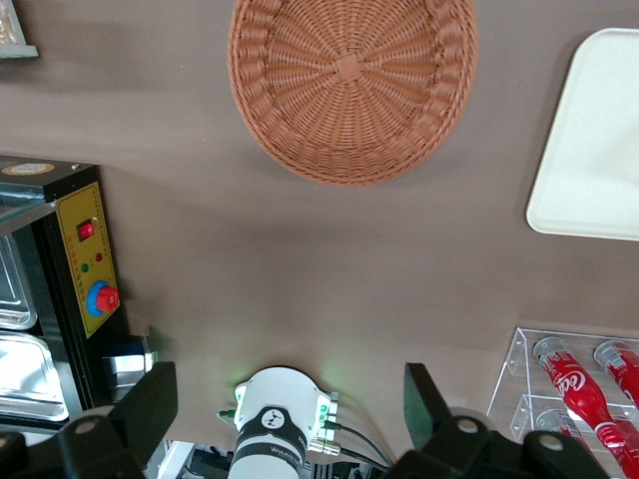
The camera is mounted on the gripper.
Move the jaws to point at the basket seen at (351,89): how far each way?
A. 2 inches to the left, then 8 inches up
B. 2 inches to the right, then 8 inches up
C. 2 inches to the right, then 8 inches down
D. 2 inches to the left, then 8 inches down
B. 2 inches to the right, then 8 inches up
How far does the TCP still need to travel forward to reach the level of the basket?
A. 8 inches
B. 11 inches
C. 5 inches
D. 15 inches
D. 15 inches
